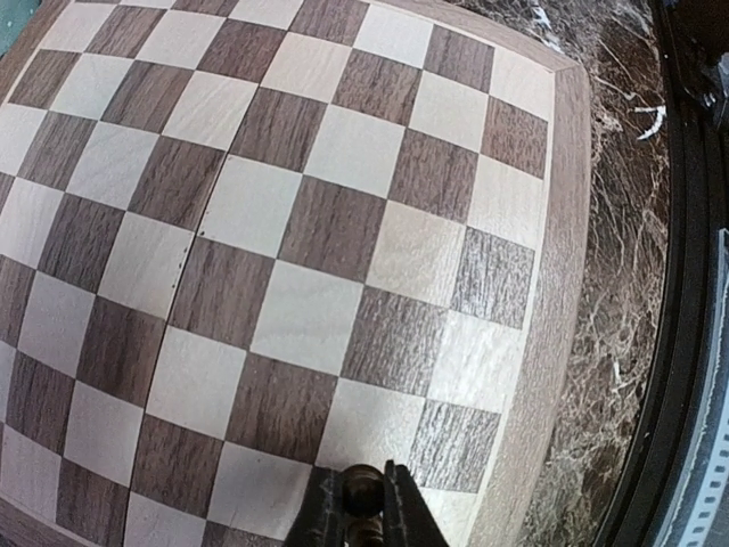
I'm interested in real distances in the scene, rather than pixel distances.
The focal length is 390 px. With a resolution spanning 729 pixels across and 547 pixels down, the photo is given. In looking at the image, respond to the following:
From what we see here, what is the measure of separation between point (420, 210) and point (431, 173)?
1.5 centimetres

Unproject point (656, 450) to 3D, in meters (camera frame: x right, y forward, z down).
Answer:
(0.168, 0.157, 0.098)

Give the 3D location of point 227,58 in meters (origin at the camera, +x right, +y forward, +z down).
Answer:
(-0.050, 0.133, -0.085)

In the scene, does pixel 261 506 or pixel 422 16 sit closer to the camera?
pixel 261 506

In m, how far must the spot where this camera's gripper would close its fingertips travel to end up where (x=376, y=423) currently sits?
0.029

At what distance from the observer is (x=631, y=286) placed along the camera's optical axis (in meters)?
0.169

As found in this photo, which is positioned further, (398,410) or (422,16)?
(422,16)

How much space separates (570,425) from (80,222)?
22.0 centimetres

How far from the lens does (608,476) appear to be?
152 mm

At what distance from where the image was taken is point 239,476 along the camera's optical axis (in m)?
0.111

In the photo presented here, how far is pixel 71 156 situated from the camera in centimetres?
11.8

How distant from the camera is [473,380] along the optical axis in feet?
0.415

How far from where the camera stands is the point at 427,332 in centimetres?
12.7

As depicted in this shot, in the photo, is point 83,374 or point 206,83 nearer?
point 83,374

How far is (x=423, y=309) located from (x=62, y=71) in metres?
0.181

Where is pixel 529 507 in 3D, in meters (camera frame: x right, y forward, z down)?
(0.080, 0.145, 0.107)

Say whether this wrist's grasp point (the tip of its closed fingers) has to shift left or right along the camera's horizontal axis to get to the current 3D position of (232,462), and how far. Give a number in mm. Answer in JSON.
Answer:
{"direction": "left", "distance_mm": 42}

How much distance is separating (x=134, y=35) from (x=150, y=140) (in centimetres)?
5.8

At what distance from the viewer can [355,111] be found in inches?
5.36

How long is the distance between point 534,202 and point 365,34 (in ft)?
0.321

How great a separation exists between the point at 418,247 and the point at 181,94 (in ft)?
0.347

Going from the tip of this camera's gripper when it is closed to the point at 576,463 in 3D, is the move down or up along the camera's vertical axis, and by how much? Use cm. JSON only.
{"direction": "down", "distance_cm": 3.6}

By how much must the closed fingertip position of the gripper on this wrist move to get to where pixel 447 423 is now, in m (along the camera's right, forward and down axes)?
(0.029, 0.031, -0.004)

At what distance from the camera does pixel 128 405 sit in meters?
0.109

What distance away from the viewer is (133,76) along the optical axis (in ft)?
0.413
